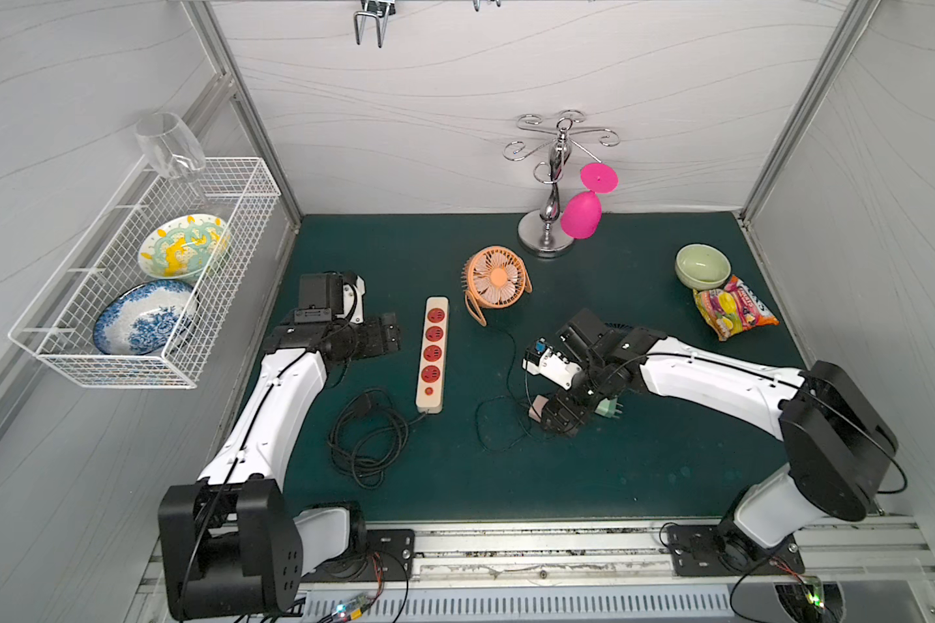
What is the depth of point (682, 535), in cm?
76.5
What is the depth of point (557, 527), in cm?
78.7
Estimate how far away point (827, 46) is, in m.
0.939
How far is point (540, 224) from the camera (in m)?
1.166
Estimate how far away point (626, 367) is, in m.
0.624
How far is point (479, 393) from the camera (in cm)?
93.0
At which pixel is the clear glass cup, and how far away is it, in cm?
(162, 134), 64.8 cm
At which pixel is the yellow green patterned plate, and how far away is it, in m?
(186, 245), 0.723 m
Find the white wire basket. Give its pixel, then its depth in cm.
(156, 292), 64.3 cm
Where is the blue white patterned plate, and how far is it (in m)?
(139, 318), 0.639 m
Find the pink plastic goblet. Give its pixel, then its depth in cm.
(581, 218), 101.7 cm
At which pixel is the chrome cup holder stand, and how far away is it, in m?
(543, 233), 1.189 m
